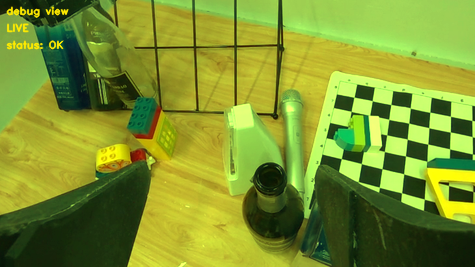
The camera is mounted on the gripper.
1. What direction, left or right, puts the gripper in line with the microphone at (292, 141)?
Going by the photo, right.
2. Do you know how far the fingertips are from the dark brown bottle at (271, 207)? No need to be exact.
About 5 inches from the dark brown bottle at (271, 207).
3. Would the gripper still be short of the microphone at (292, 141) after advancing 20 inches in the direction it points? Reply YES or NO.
NO
